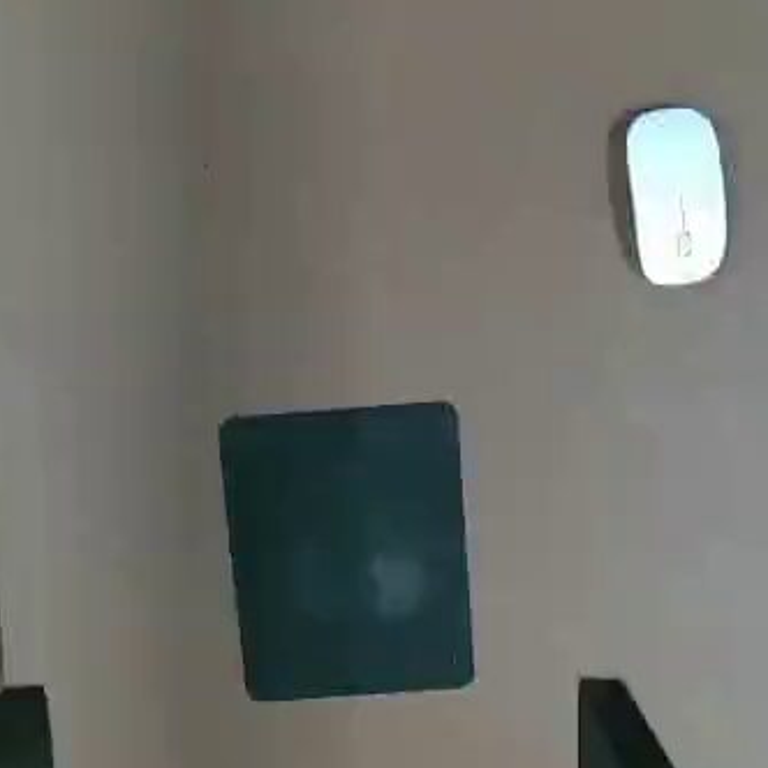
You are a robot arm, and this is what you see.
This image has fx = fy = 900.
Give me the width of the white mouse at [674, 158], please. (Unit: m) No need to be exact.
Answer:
0.06 metres.
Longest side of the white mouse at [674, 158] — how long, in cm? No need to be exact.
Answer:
11 centimetres.
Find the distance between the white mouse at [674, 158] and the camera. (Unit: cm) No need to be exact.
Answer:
57 centimetres.
